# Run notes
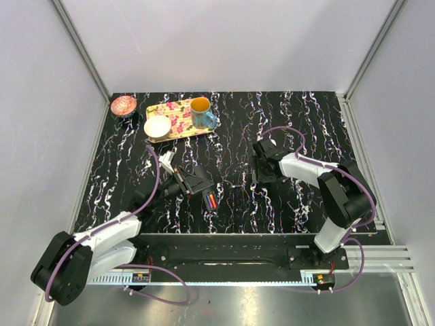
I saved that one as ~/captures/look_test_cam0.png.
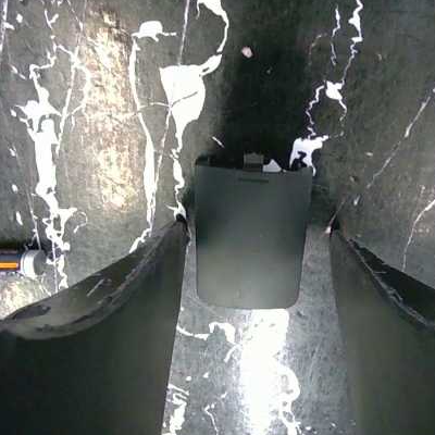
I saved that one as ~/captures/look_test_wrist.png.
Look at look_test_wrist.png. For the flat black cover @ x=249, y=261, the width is 38 mm.
